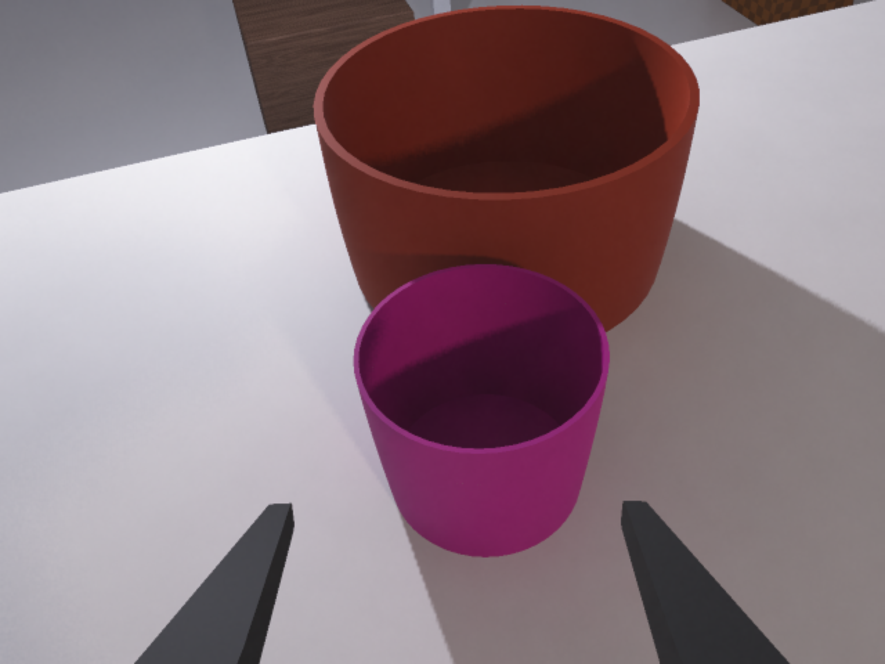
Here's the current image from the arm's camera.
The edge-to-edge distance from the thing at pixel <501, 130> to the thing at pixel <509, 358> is 1.7 cm.
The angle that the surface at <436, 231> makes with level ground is 89 deg.
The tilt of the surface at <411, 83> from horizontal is 89 deg.
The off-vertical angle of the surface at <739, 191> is 90 deg.
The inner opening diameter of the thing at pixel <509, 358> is 10.0 cm.
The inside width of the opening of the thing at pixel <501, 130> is 19.6 cm.
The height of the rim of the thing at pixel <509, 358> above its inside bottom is 8.4 cm.
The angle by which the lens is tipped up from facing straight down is 44 deg.
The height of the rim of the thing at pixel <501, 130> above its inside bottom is 10.9 cm.
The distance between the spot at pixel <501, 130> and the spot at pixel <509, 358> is 22.1 cm.
